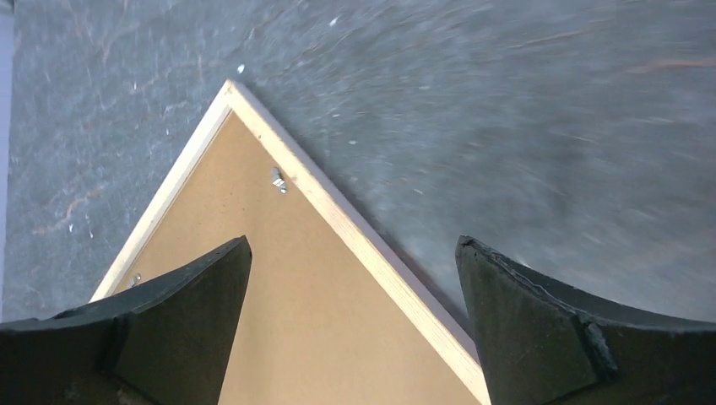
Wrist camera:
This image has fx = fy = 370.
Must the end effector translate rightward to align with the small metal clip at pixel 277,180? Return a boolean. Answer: False
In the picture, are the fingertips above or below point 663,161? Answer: Below
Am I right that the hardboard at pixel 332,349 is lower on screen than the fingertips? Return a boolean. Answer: True
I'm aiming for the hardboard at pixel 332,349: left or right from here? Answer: left
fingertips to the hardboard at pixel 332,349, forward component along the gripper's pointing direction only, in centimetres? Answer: 0.8
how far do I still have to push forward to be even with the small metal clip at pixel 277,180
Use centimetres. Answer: 12.2
